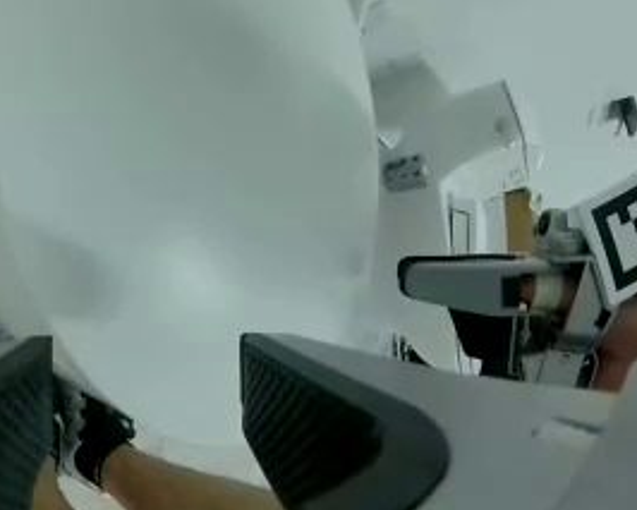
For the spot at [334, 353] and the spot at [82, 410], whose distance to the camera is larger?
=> the spot at [82, 410]
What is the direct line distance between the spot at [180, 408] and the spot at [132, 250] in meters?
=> 0.083 m
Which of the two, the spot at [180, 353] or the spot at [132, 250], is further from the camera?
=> the spot at [180, 353]
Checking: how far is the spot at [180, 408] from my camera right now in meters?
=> 0.171 m
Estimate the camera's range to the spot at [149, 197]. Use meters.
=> 0.155 m
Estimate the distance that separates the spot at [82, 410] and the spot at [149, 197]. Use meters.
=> 0.450 m
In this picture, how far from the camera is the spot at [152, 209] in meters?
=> 0.156 m
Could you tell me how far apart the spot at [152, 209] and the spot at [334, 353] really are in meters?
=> 0.113 m
